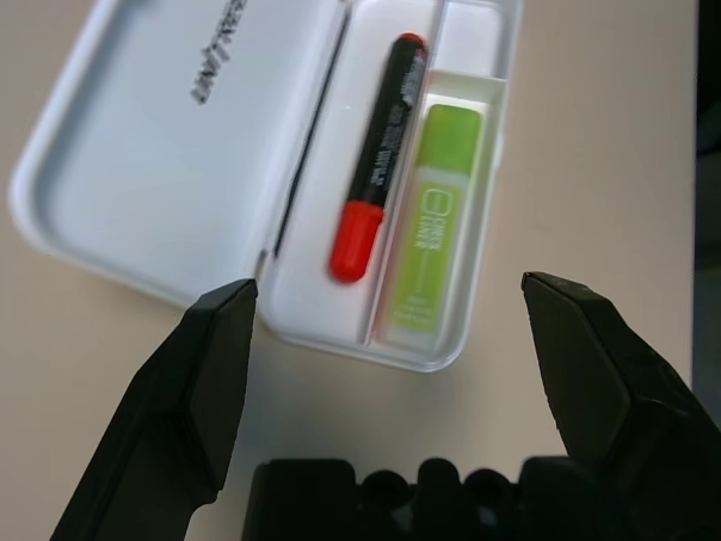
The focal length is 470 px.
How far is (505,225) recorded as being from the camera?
20.9cm

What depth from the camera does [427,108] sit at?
227 mm

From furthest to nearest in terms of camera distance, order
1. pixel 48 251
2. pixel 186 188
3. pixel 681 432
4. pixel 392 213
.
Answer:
1. pixel 392 213
2. pixel 186 188
3. pixel 48 251
4. pixel 681 432

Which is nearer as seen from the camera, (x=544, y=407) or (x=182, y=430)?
(x=182, y=430)

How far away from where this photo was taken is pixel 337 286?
0.197 m

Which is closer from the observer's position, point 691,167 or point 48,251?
point 48,251

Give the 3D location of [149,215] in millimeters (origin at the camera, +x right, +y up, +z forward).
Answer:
(-70, 18, 157)

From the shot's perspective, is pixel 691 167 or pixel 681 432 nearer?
pixel 681 432

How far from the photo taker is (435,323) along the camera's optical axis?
0.623 feet

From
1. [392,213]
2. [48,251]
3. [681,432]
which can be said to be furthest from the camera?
[392,213]

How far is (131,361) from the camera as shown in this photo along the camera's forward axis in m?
0.190

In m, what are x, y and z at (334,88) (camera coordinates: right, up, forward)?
(-0.012, 0.089, 0.230)

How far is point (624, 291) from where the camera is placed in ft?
0.651

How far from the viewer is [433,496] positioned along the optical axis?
5.9cm

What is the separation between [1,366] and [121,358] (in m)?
0.050

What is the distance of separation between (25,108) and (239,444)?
19.8 cm

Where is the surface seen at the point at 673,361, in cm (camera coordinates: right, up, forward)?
(12.7, -3.7, 18.9)

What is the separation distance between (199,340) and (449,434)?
122 millimetres

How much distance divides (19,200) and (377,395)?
0.440 feet

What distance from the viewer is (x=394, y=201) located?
0.212 meters

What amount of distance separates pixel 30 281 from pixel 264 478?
0.193m

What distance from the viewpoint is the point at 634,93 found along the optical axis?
23.1cm

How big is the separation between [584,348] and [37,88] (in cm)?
27.4
